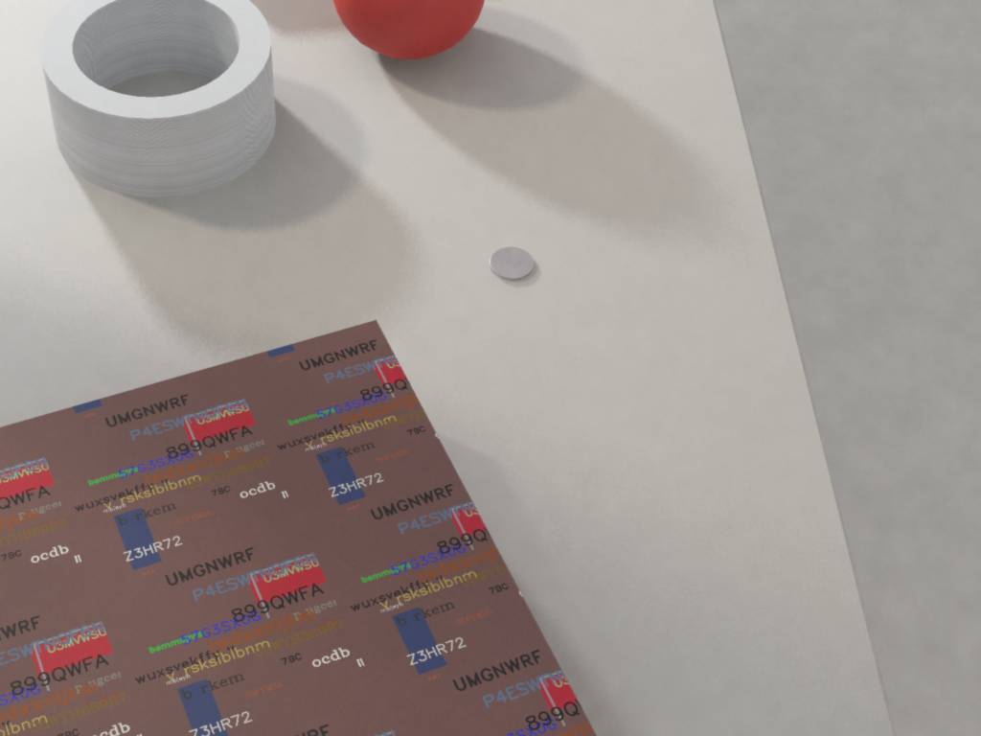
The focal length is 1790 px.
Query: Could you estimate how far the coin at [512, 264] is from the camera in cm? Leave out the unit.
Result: 80.1
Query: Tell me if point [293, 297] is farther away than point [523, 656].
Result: Yes
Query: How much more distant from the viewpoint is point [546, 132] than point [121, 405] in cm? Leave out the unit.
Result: 19.3
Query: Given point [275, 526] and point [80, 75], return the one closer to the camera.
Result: point [275, 526]
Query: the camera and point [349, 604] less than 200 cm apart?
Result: Yes
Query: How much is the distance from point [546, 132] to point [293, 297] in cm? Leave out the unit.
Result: 16.1
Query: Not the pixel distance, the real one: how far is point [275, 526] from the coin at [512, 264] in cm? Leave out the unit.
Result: 21.2
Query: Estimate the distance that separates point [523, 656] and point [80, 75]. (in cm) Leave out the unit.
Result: 35.9
